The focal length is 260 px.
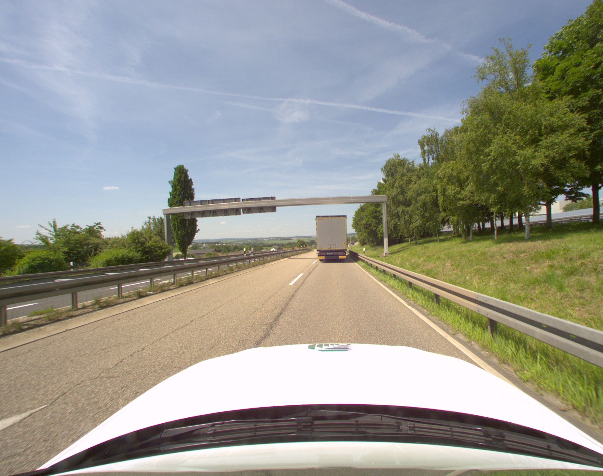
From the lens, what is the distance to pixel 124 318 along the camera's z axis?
20.6ft

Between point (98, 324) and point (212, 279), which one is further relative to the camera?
point (212, 279)

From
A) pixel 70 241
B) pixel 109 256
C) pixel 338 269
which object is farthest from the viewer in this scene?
pixel 70 241

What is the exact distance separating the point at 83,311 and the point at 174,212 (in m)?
27.1

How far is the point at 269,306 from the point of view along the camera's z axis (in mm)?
6776

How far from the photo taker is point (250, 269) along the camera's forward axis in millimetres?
17410

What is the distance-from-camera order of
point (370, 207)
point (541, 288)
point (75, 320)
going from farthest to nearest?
1. point (370, 207)
2. point (541, 288)
3. point (75, 320)

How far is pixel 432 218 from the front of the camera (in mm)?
25550

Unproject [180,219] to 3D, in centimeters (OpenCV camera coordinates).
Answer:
(-1537, -235, 3581)

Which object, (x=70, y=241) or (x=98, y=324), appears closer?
(x=98, y=324)

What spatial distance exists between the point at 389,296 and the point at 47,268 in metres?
22.1

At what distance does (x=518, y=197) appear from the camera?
12298mm

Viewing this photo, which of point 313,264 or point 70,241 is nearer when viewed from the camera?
point 313,264

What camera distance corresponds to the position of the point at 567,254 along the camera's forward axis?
823cm

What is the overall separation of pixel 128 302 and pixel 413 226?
27.5m

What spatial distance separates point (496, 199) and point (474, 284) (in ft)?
23.2

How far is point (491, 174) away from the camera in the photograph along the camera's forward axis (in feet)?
43.8

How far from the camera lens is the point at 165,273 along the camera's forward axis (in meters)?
9.67

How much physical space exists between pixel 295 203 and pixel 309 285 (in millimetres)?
19827

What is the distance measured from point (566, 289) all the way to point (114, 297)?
40.3ft

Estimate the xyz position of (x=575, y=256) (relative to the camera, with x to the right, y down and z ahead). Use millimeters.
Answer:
(9025, 597, 7852)

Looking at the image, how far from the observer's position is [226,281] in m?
12.3

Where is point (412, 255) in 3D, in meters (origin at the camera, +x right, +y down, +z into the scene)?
(9.11, 1.41, 20.78)
